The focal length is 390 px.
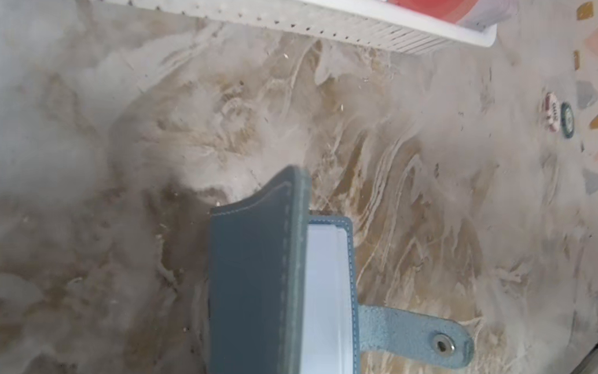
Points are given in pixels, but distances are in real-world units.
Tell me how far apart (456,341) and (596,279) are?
569mm

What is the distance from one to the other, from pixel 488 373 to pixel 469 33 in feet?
0.733

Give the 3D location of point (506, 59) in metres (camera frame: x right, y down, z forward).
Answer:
(0.183, -0.103, 0.377)

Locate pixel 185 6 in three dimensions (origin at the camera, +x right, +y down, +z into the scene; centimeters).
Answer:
(-4.0, -5.8, 14.1)

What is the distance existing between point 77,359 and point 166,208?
0.052 m

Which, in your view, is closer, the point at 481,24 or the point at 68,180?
the point at 68,180

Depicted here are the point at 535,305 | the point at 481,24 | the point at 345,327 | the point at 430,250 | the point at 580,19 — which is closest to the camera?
the point at 345,327

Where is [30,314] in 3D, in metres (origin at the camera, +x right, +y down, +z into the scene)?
(-0.075, 0.033, 0.100)

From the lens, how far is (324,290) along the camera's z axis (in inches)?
6.49

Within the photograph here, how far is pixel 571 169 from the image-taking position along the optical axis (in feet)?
1.635

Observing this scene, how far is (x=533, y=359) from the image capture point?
1.156 feet

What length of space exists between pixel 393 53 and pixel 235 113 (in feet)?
0.422

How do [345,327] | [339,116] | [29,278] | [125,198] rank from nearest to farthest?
[29,278] < [125,198] < [345,327] < [339,116]

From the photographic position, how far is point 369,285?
0.669 feet

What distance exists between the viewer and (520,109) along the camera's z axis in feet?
1.286

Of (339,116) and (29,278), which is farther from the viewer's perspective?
(339,116)

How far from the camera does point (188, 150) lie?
0.466 feet

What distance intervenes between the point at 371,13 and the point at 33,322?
0.494 feet

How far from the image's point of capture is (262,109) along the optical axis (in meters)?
0.170

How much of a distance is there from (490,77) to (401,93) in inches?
5.51

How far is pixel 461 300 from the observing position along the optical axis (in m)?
0.272

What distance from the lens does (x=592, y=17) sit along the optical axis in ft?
1.983

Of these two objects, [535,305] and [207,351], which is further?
[535,305]
